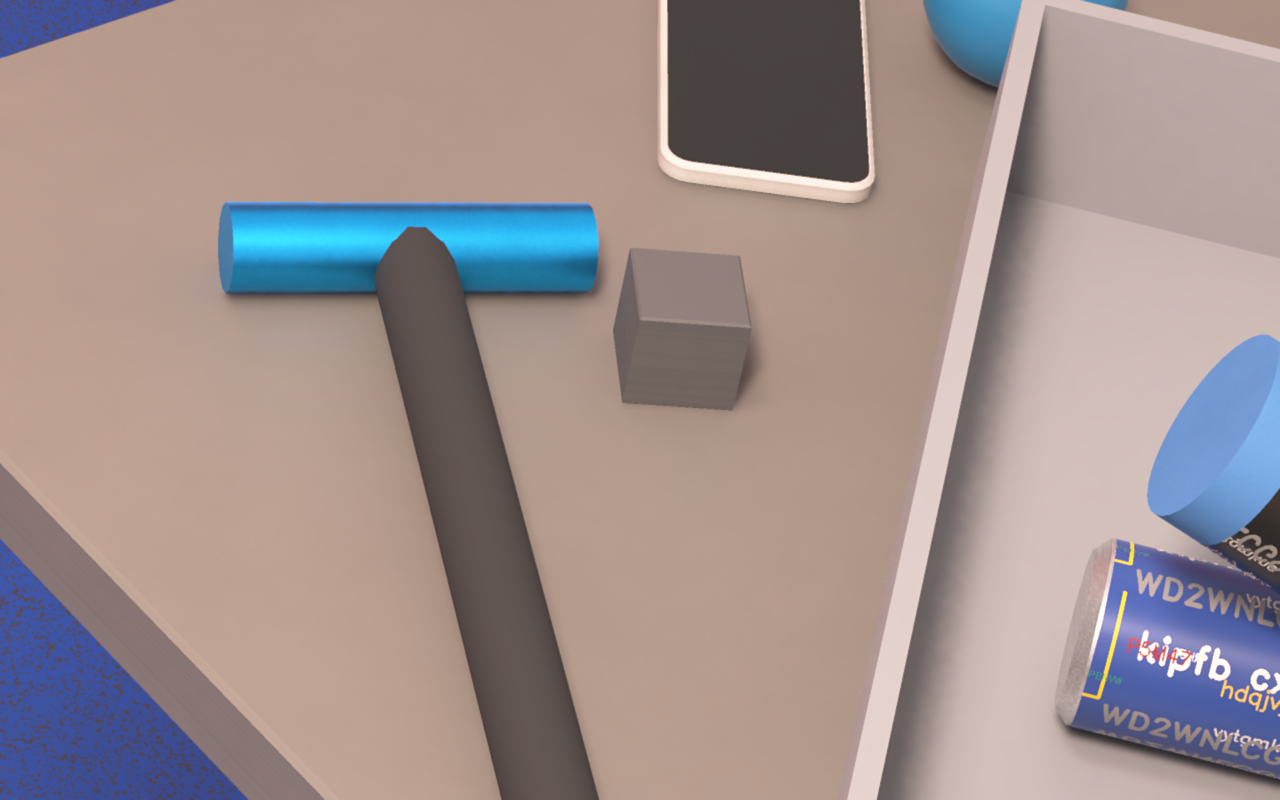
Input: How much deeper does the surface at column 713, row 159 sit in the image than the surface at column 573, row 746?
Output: about 0.8 ft
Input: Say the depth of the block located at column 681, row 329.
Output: about 4.5 ft
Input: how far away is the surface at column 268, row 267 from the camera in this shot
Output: about 4.5 ft
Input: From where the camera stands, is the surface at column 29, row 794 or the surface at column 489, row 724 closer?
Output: the surface at column 489, row 724
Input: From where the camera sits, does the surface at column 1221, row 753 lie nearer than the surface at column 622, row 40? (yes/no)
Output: yes
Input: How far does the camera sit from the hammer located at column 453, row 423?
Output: about 4.3 ft
